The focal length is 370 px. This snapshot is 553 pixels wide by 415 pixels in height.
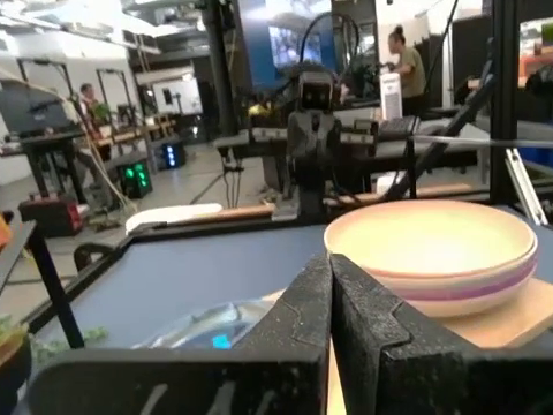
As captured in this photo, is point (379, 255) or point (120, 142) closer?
point (379, 255)

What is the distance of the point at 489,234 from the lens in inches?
14.75

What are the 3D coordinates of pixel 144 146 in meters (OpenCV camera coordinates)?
(-1.628, -0.750, 4.737)

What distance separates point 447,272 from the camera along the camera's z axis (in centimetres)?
28.7

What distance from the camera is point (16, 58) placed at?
4.40 metres

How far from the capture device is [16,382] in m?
0.36

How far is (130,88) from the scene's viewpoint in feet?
15.36

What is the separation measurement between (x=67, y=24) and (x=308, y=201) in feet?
16.34

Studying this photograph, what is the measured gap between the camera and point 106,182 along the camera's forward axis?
4072 millimetres

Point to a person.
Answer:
(402,62)

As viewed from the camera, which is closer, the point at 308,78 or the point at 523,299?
the point at 523,299

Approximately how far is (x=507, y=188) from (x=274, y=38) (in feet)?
2.32

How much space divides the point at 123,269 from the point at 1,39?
505.8 cm

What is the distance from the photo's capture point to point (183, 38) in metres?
4.67

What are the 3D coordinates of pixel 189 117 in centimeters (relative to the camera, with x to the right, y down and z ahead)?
(-109.5, -114.7, 481.9)

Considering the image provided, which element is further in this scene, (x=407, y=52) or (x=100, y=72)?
(x=100, y=72)

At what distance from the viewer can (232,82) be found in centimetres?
111.7

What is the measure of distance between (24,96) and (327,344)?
4563mm
